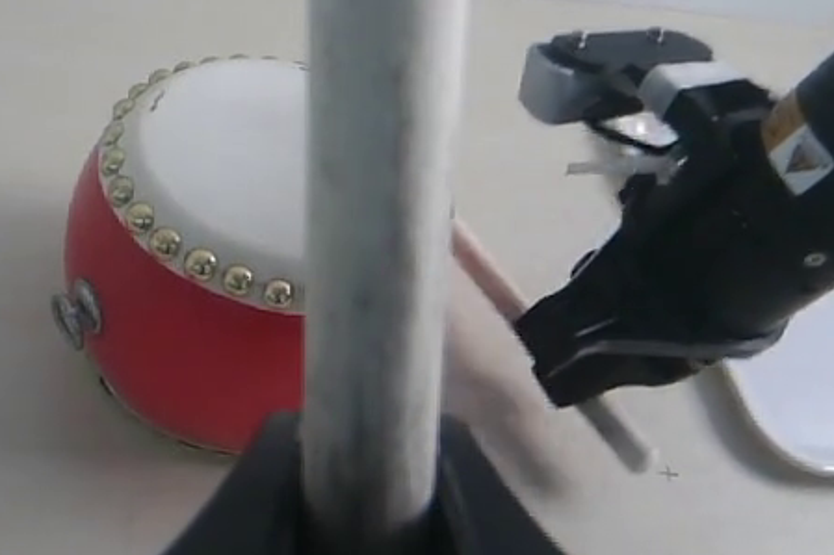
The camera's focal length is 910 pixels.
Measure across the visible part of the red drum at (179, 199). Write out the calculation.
True size ≈ 13.4 cm
Edges: (176, 436), (181, 63)
Size in pixels = sqrt((181 - 176)^2 + (436 - 63)^2) = 373 px
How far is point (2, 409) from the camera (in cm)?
33.8
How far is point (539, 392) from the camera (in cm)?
41.9
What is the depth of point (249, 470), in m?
0.10
